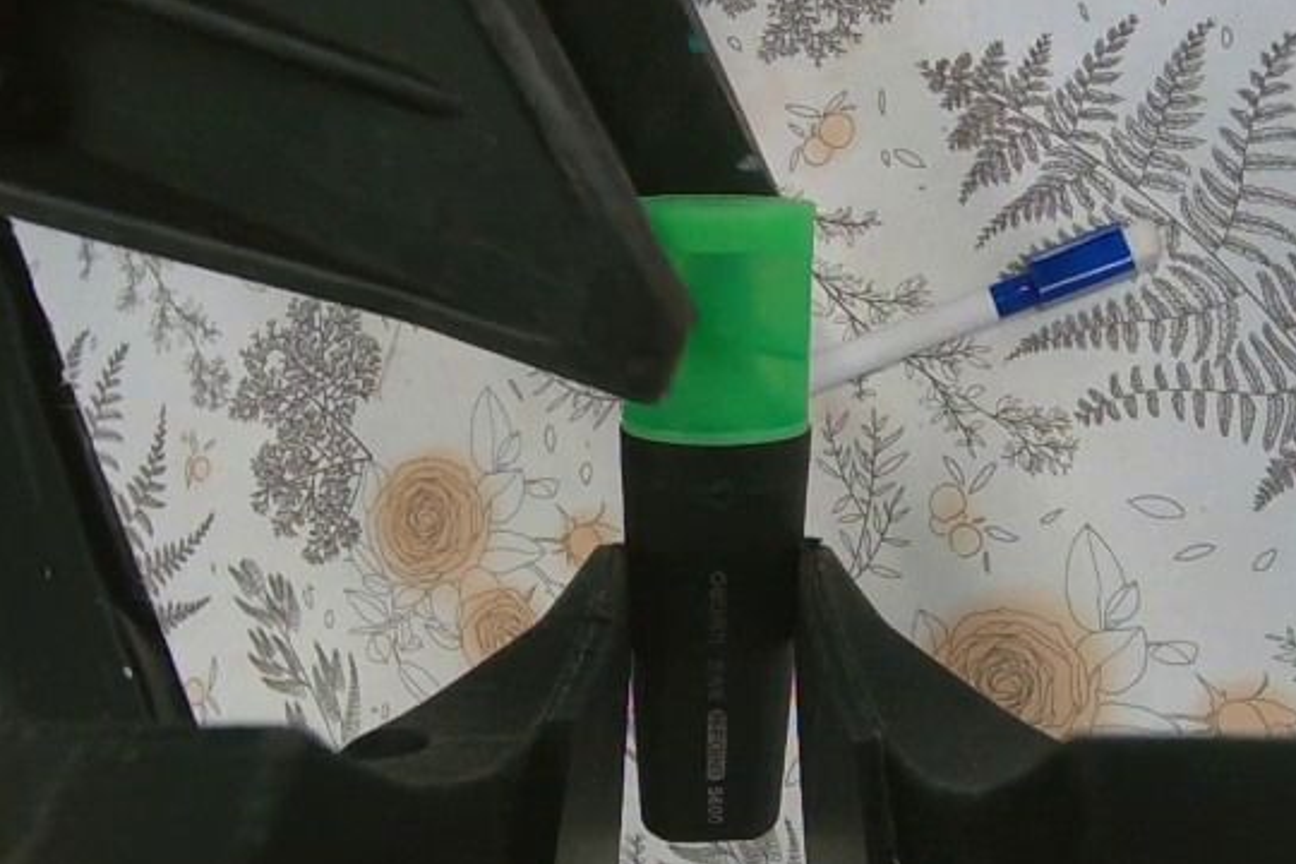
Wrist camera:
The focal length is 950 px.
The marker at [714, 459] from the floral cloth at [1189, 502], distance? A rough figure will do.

About 15 cm.

